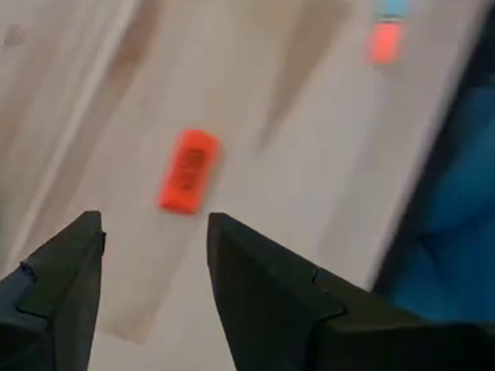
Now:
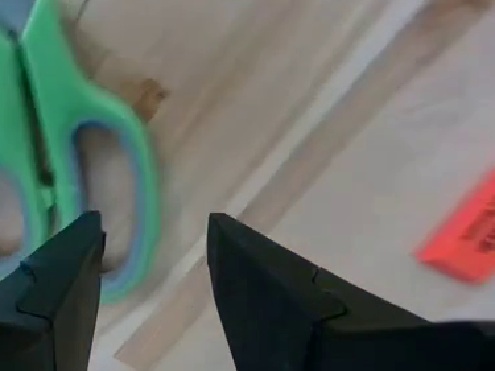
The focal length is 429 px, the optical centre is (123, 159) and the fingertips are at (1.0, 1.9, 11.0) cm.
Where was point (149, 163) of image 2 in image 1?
out of view
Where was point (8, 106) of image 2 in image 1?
out of view
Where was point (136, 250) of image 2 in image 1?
out of view
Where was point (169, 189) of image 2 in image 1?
out of view
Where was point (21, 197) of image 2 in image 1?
out of view
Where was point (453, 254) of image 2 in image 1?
[176, 196]
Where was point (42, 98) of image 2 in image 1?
out of view
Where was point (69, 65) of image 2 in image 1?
out of view
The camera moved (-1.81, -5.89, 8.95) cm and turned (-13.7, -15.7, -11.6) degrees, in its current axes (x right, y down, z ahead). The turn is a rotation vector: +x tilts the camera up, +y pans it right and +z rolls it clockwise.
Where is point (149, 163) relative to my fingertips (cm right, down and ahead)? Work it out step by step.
Match in image 1: out of view, so can't triangulate
Depth by eye: about 14.5 cm
Right of the camera = (x - centre x) * depth / focal length = (149 - 123) * 14.5 / 429 = 0.9 cm
Down from the camera = (y - centre y) * depth / focal length = (163 - 159) * 14.5 / 429 = 0.1 cm
From the fingertips = (right, down, depth) - fingertips = (0.9, 0.1, 14.5) - (1.0, 1.9, 11.0) = (-0.1, -1.8, 3.5) cm
Between the fingers? no
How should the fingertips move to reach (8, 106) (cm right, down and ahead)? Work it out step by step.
Match in image 1: out of view, so can't triangulate
Depth by eye: about 13.8 cm
Right of the camera = (x - centre x) * depth / focal length = (8 - 123) * 13.8 / 429 = -3.7 cm
Down from the camera = (y - centre y) * depth / focal length = (106 - 159) * 13.8 / 429 = -1.7 cm
From the fingertips = (right, down, depth) - fingertips = (-3.7, -1.7, 13.8) - (1.0, 1.9, 11.0) = (-4.7, -3.6, 2.8) cm
Between the fingers? no
